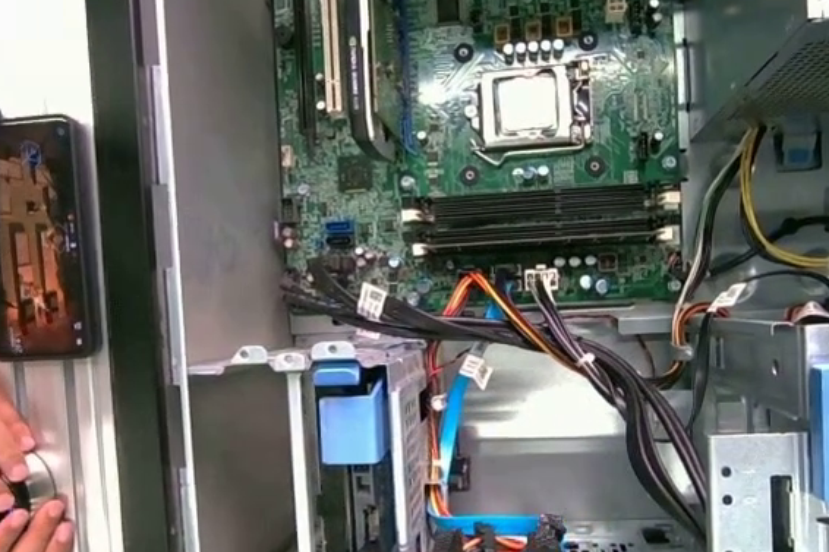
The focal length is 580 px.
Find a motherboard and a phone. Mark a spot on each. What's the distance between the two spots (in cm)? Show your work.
Motherboard: pixel (479, 119), depth ≈ 34.8 cm
Phone: pixel (43, 248), depth ≈ 39.4 cm
Gap in the image plane ≈ 30.7 cm
Depth gap = 39.4 - 34.8 = 4.6 cm
Distance = √(gap in the image plane² + depth gap²) = √(30.7² + 4.6²) = 31.0 cm
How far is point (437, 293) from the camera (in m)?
0.357
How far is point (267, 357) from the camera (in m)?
0.224
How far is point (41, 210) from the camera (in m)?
0.392
